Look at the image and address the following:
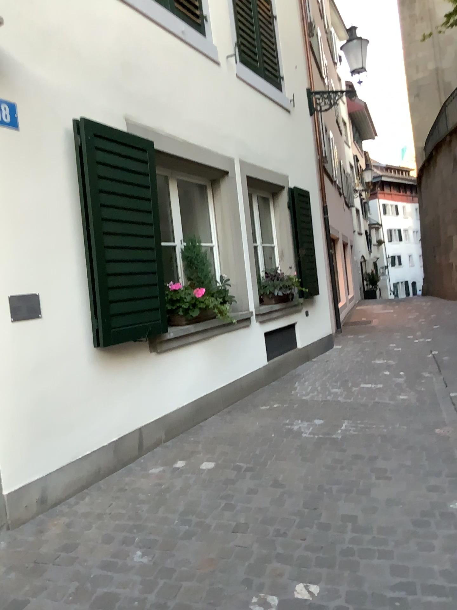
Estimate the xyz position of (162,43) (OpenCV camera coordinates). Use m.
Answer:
(-0.57, -2.22, 4.40)

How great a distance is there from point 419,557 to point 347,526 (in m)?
0.38

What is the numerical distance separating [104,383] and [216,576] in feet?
5.36

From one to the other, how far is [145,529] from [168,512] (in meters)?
0.19

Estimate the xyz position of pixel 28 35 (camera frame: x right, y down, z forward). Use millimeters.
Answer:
(-1208, -1593, 3076)

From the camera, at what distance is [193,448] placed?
12.3 feet

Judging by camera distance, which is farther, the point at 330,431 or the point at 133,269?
the point at 330,431

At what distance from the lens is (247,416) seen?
446 centimetres

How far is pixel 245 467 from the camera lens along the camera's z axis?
3.32m

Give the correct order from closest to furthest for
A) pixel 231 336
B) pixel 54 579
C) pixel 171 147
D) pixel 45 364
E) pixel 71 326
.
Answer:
1. pixel 54 579
2. pixel 45 364
3. pixel 71 326
4. pixel 171 147
5. pixel 231 336

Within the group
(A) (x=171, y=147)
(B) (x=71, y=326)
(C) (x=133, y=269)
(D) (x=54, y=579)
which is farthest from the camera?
(A) (x=171, y=147)

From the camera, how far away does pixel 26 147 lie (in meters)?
2.98

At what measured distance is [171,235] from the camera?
479 cm

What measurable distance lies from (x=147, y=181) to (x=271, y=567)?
269cm

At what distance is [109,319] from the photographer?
345 cm

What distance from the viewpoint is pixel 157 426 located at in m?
3.93

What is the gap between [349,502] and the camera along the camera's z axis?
2.76 m

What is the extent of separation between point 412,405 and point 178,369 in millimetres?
2044

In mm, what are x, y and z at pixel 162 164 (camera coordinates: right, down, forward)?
(-604, -1232, 4664)

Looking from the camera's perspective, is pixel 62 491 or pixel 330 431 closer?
pixel 62 491

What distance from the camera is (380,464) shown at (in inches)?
127

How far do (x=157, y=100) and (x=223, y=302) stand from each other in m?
1.90

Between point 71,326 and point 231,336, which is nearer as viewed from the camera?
point 71,326
